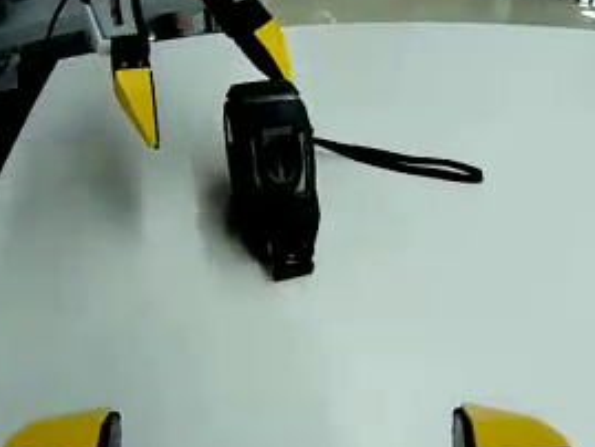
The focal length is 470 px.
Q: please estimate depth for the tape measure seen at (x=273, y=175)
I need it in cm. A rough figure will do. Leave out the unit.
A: 25
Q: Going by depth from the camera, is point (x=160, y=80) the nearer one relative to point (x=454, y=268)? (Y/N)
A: N
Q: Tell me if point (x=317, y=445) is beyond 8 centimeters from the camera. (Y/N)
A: Y
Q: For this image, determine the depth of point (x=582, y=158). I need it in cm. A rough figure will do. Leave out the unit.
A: 37
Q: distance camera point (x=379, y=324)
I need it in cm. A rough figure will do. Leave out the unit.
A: 24
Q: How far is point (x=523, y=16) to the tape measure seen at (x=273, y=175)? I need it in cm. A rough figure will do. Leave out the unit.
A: 388
